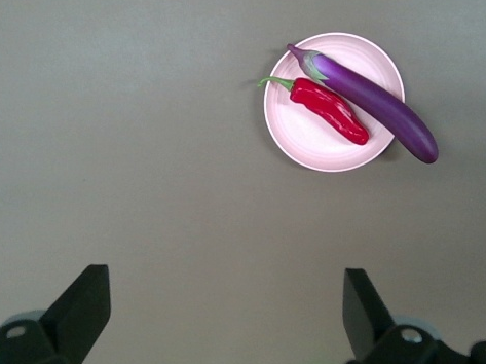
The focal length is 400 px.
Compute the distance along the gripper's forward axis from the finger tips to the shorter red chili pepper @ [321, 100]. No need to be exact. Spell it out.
Forty centimetres
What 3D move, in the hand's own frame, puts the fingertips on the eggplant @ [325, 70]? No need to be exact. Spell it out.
Right: eleven centimetres, up: twelve centimetres, forward: thirty-eight centimetres
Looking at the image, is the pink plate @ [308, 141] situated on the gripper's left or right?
Right
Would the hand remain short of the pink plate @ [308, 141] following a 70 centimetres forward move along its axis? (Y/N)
N
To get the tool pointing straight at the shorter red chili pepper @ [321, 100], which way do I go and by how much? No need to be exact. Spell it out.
Right: eleven centimetres, up: eight centimetres
